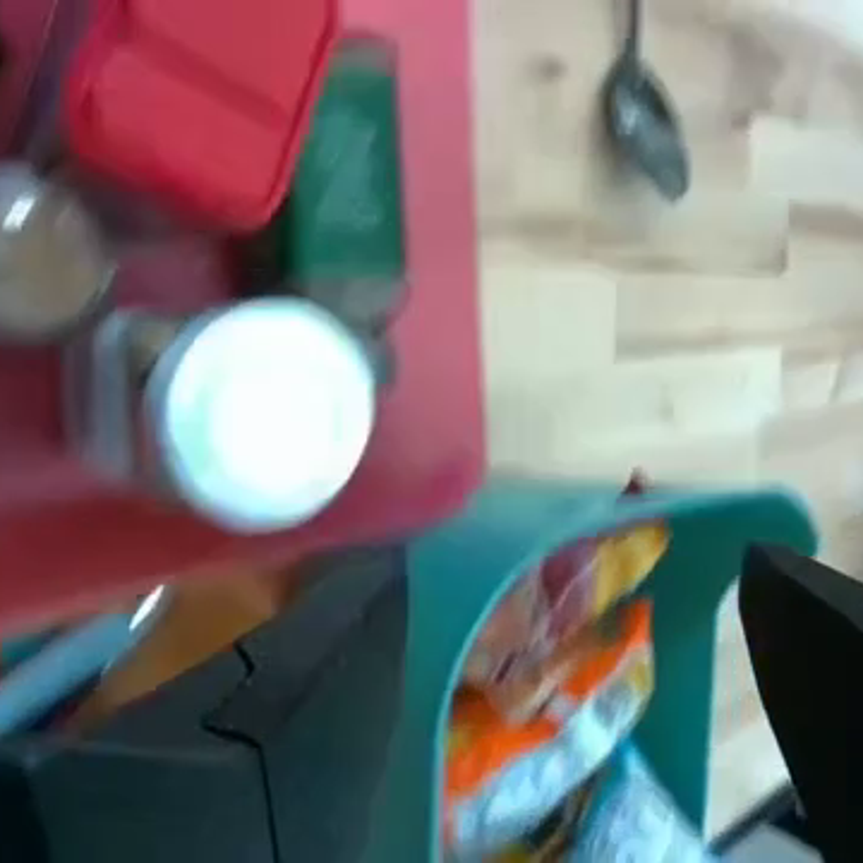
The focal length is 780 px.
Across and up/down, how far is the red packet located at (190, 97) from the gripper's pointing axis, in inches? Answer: 3.1 in left / 2.7 in up.
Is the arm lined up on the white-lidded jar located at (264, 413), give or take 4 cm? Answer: No.
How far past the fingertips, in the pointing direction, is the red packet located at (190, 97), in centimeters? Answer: 8.4 cm.
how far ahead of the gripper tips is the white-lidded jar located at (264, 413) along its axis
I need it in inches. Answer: 2.2 in.
